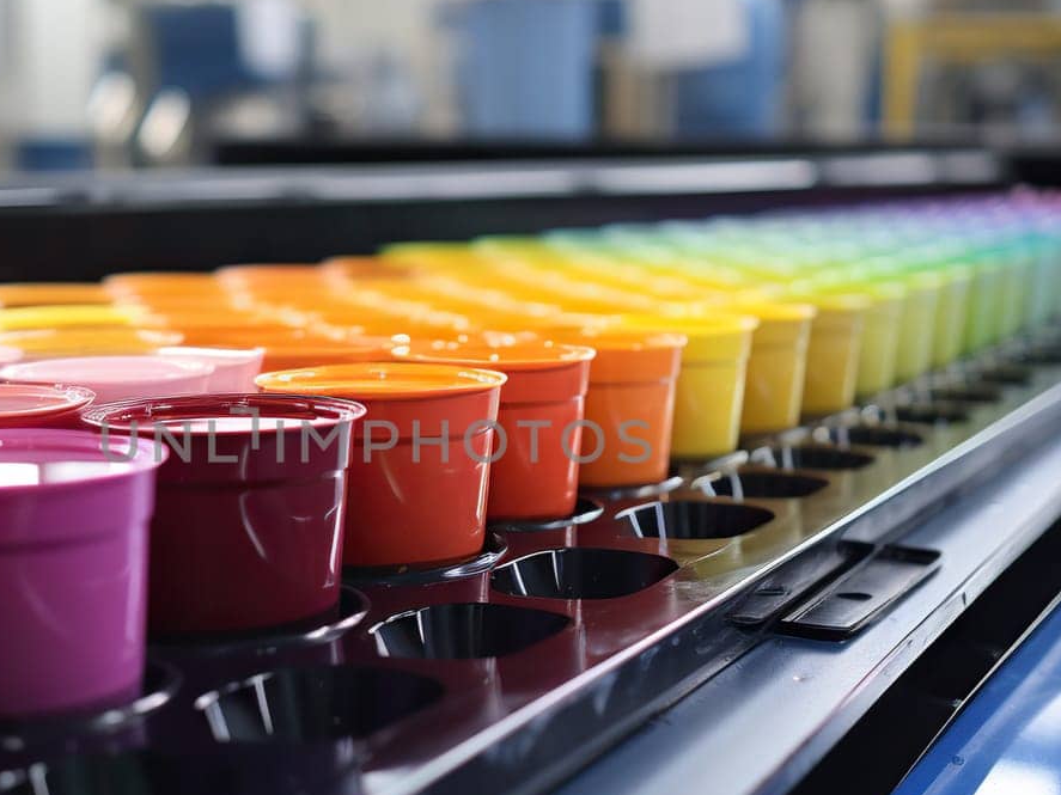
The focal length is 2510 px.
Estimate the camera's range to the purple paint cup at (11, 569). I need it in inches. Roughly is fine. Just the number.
18
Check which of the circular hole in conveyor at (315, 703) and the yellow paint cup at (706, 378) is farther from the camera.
yellow paint cup
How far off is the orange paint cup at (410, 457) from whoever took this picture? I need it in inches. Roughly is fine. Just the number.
22
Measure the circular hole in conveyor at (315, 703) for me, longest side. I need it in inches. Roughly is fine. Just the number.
2
